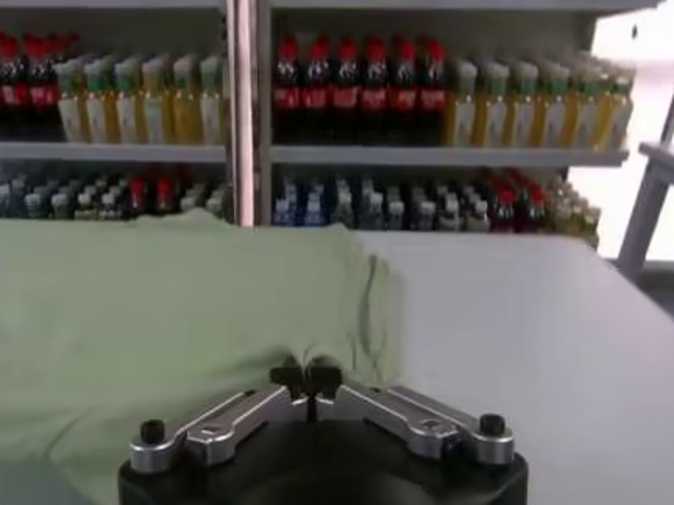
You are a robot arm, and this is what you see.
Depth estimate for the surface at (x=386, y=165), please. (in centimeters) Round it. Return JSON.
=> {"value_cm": 154}
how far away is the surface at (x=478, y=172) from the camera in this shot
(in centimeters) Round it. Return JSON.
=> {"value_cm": 154}
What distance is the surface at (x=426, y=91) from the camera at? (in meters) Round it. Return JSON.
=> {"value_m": 1.26}
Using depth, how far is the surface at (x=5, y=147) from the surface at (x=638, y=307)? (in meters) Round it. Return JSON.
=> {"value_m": 1.38}
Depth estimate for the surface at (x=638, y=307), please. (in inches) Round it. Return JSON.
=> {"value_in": 20}
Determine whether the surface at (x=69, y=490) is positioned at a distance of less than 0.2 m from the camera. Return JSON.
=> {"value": false}
